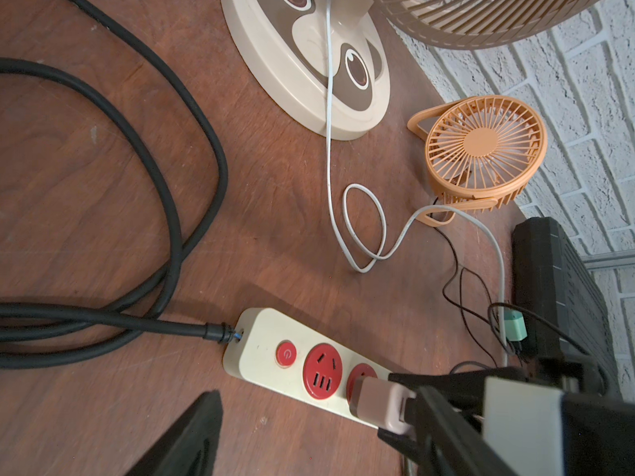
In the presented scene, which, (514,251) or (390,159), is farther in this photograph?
(514,251)

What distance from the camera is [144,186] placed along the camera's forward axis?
17.7 cm

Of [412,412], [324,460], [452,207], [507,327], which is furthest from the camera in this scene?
[507,327]

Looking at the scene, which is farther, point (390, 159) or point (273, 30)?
point (390, 159)

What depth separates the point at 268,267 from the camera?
22.0 centimetres

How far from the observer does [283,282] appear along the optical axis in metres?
0.226

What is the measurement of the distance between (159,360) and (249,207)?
0.114m

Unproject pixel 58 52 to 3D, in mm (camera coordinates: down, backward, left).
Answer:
(-101, -163, 150)

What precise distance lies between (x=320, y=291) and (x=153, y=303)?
131 mm

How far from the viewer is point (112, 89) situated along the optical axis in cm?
17.6

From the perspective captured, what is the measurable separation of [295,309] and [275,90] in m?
0.182

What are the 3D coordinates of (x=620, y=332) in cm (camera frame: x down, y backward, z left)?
(21.9, -66.5, -74.9)

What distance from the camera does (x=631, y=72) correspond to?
0.427m

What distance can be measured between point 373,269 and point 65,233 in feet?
0.809

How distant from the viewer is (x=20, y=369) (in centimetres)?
12.7

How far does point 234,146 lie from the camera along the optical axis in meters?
0.222

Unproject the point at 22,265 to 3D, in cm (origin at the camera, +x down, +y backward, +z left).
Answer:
(1.3, -13.7, 14.6)

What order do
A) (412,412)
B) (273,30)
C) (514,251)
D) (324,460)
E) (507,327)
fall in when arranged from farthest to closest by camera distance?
1. (514,251)
2. (507,327)
3. (273,30)
4. (324,460)
5. (412,412)

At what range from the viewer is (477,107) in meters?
0.345

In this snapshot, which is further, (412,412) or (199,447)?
(412,412)

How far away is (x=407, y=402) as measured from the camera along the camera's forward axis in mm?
183

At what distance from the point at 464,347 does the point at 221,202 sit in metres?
0.369

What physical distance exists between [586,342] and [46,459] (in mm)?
717
